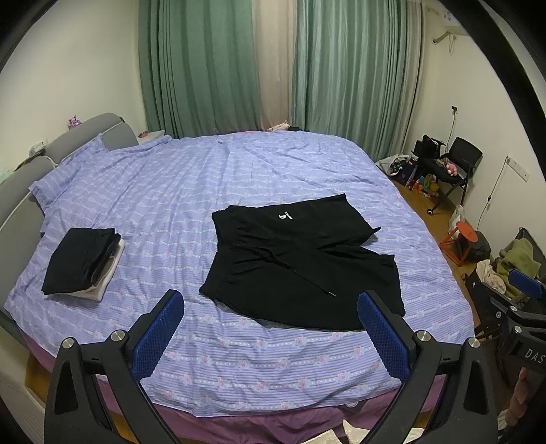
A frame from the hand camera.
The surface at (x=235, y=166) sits 1.006 m from the camera.
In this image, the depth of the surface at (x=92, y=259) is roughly 0.457 m.
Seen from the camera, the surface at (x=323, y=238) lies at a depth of 0.641 m.
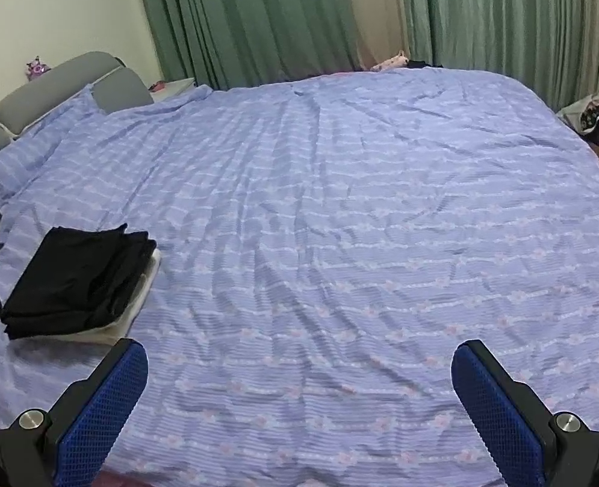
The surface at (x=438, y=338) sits 0.538 m from the camera.
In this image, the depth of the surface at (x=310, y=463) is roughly 0.437 m.
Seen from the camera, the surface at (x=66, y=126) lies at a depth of 1.260 m.
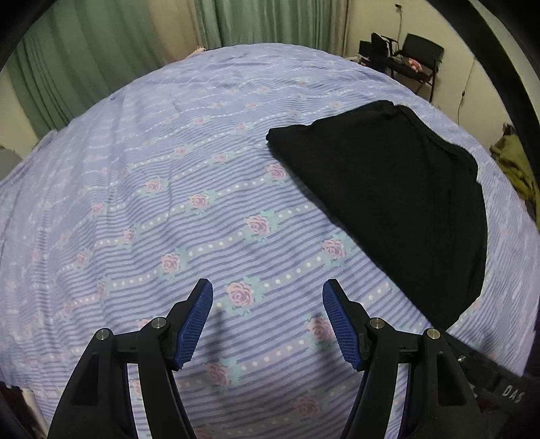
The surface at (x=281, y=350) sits 0.140 m from the camera.
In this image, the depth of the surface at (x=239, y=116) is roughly 0.292 m.
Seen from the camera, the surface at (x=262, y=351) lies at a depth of 0.140 m.
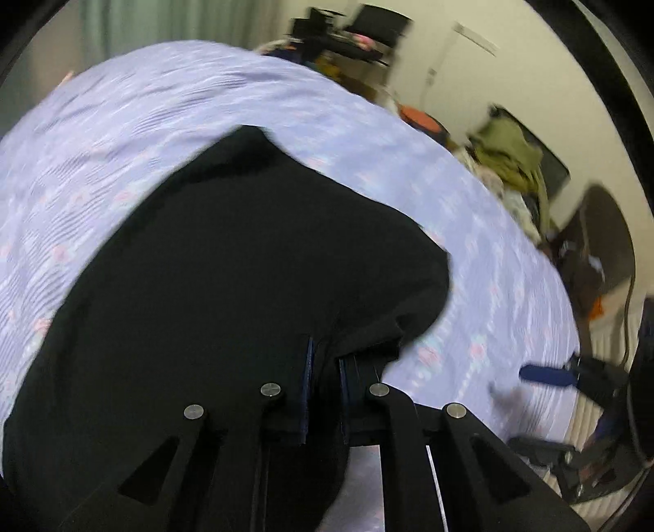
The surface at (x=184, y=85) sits 0.289 m from the camera.
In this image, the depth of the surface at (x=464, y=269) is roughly 0.258 m.
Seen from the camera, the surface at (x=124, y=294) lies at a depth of 0.134 m.
